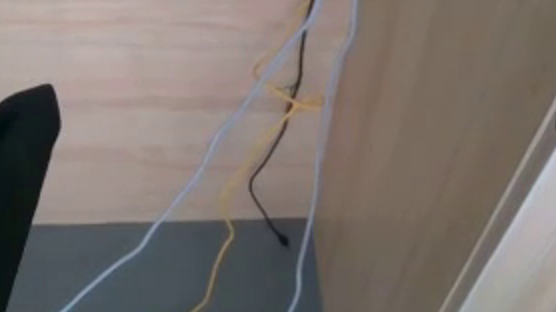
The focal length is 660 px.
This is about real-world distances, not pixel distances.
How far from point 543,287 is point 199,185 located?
0.686m

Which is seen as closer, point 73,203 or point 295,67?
point 295,67

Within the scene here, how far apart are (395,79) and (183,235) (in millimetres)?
591

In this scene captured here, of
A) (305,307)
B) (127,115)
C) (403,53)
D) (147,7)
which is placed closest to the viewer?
(403,53)

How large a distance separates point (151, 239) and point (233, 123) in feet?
0.942

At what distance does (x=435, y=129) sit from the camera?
0.605m

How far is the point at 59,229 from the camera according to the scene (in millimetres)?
1165

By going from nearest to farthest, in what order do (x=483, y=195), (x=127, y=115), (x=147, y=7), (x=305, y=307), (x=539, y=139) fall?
1. (x=539, y=139)
2. (x=483, y=195)
3. (x=147, y=7)
4. (x=127, y=115)
5. (x=305, y=307)

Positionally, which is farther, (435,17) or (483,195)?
(435,17)

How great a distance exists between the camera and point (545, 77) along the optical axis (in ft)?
1.375

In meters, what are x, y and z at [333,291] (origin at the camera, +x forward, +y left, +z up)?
(1.031, -0.080, -0.209)

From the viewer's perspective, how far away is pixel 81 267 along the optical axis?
1128 mm

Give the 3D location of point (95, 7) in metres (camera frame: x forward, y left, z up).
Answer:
(0.849, 0.240, 0.191)

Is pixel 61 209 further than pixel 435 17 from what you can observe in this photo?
Yes

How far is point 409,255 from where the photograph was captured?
68.2 cm

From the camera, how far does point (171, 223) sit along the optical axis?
1186 millimetres

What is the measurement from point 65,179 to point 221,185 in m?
0.258

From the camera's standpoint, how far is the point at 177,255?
1.150 meters

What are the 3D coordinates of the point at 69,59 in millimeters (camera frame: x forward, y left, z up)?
(910, 292, 133)

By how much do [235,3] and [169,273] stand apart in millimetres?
501

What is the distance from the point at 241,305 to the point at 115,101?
39.8 cm

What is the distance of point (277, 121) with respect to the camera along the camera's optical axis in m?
1.023

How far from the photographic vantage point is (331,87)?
38.02 inches
